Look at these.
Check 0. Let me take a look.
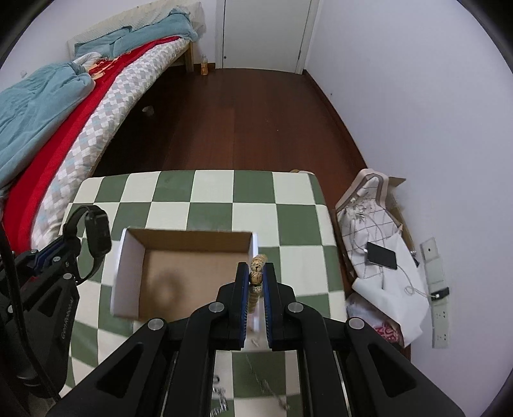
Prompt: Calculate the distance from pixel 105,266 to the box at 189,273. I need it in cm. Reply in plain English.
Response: The actual distance between pixel 105,266 and the box at 189,273 is close to 16.4cm.

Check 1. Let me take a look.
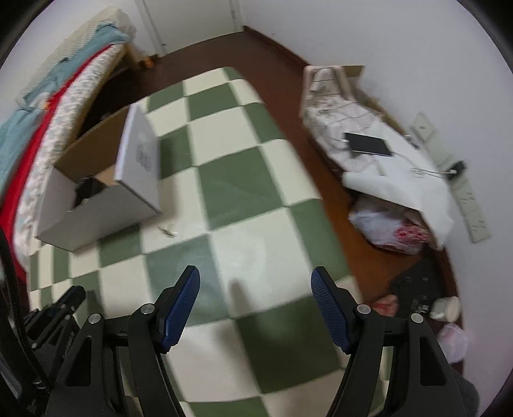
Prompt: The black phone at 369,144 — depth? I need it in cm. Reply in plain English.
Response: From the viewpoint of this photo, the black phone at 369,144 is 48.0cm away.

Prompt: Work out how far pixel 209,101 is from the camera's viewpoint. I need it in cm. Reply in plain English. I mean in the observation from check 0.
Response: Pixel 209,101 is at a depth of 128.1cm.

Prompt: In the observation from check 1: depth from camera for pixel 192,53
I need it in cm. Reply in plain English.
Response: Pixel 192,53 lies at roughly 129.7cm from the camera.

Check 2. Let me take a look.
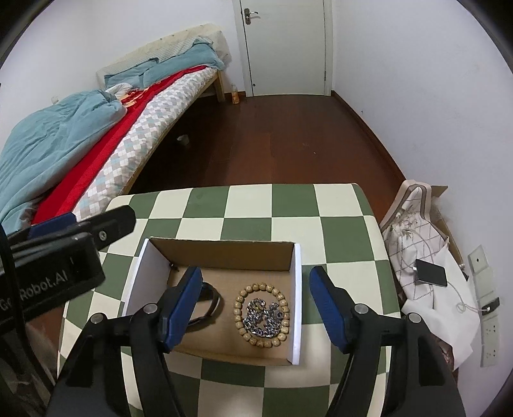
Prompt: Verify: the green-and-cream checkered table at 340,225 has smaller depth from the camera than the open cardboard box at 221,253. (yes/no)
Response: no

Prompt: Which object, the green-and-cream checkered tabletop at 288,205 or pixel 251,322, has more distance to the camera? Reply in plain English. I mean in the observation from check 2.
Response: From the camera's viewpoint, the farther of the green-and-cream checkered tabletop at 288,205 and pixel 251,322 is the green-and-cream checkered tabletop at 288,205.

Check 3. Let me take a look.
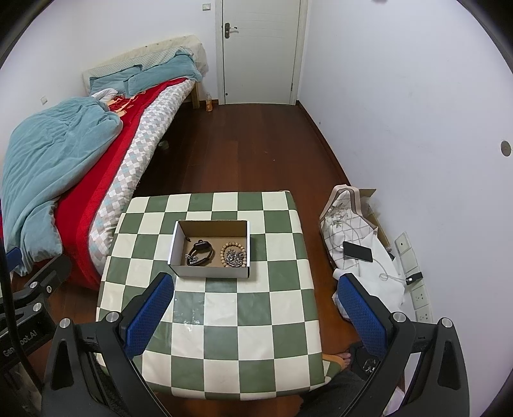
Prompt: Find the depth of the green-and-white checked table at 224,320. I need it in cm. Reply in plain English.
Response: The camera sees the green-and-white checked table at 224,320 at a depth of 40.0cm.

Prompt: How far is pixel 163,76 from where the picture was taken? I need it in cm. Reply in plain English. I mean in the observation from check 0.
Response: The camera is separated from pixel 163,76 by 152.9cm.

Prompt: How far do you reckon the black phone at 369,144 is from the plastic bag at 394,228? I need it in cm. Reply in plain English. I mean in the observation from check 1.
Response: The black phone at 369,144 and the plastic bag at 394,228 sit about 25.0cm from each other.

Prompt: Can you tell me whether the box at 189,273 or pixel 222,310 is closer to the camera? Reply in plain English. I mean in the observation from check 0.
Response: Comparing how far the box at 189,273 and pixel 222,310 are from the camera, the nearer is pixel 222,310.

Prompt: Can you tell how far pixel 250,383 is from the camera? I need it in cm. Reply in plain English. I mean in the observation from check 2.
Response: Looking through the camera, pixel 250,383 is about 16.9cm away.

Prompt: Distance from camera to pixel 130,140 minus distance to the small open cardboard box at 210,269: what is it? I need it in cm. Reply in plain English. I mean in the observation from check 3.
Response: The front-to-back separation from the small open cardboard box at 210,269 back to pixel 130,140 is 36.4cm.

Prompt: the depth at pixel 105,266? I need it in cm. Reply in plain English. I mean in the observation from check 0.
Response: Seen from the camera, pixel 105,266 lies at a depth of 26.4cm.

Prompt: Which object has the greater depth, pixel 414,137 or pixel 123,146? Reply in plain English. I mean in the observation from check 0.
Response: Checking pixel 414,137 against pixel 123,146, the farther from the camera turns out to be pixel 123,146.

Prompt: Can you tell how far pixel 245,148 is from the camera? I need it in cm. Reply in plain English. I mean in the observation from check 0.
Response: Pixel 245,148 lies at roughly 105.1cm from the camera.

